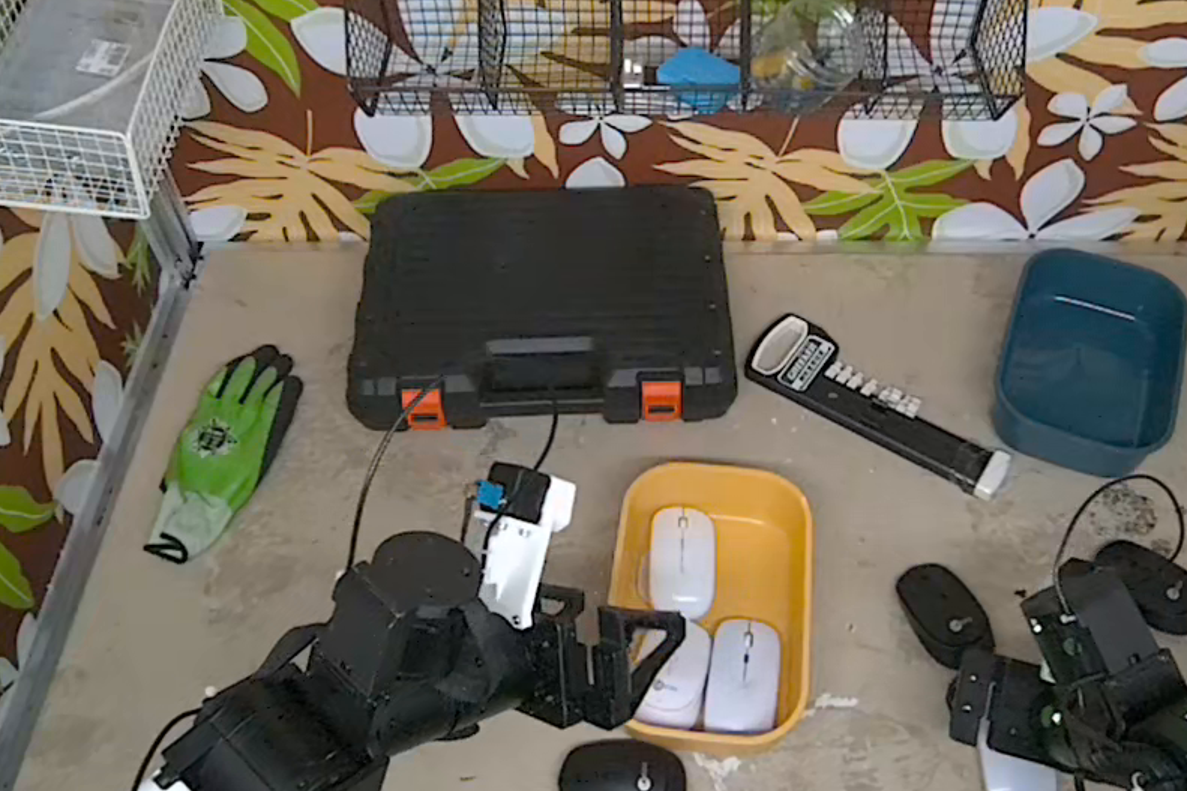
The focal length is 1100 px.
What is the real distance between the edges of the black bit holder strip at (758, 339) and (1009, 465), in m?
0.272
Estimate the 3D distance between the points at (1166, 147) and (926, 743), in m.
0.683
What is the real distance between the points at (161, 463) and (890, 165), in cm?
79.9
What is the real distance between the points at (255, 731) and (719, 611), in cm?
48.5
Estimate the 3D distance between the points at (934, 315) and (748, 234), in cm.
23.5
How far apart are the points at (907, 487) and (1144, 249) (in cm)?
46.0
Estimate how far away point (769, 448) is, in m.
1.075
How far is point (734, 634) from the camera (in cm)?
91.9
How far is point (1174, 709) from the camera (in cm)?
62.5
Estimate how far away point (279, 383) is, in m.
1.093
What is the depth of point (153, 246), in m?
1.225
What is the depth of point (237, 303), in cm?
117.9
